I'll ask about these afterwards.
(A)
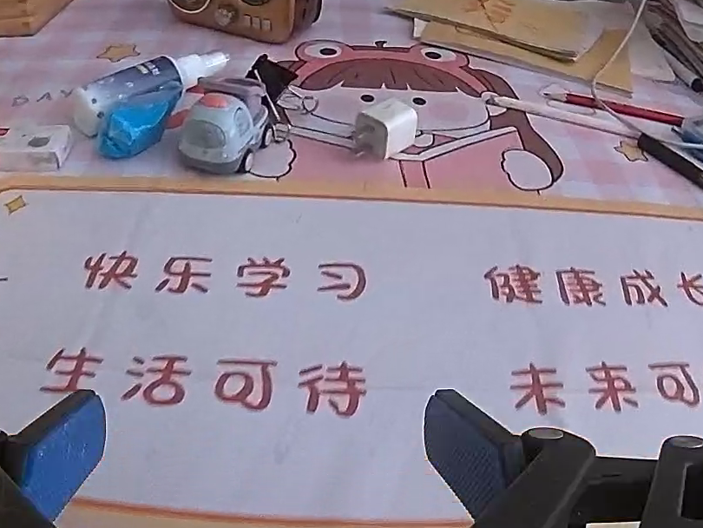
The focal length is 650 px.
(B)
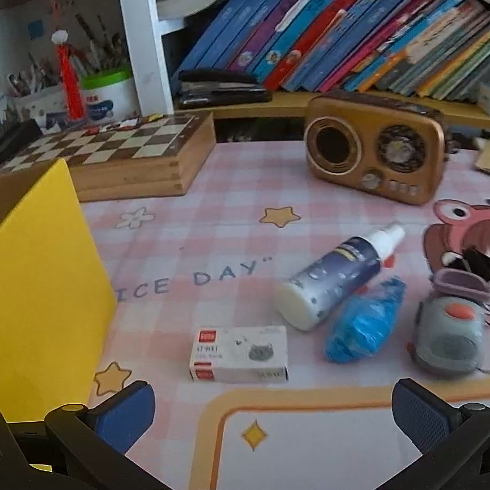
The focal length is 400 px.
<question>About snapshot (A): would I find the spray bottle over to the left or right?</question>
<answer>left</answer>
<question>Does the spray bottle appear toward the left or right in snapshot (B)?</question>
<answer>right</answer>
